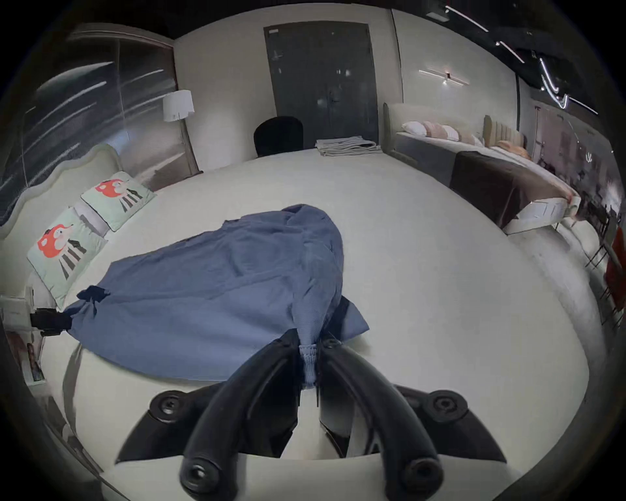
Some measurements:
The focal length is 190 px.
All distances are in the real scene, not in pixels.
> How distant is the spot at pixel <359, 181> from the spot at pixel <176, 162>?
2.46 meters
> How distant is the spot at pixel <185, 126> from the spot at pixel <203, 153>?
0.55 meters
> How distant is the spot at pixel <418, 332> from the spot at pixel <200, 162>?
3.03 meters
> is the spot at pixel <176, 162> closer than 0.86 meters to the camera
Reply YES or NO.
NO
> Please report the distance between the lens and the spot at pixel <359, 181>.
0.50 meters
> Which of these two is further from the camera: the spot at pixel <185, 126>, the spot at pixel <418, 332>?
The spot at pixel <185, 126>
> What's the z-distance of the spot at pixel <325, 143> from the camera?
0.98 meters
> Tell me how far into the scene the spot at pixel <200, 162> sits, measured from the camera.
2.19 meters
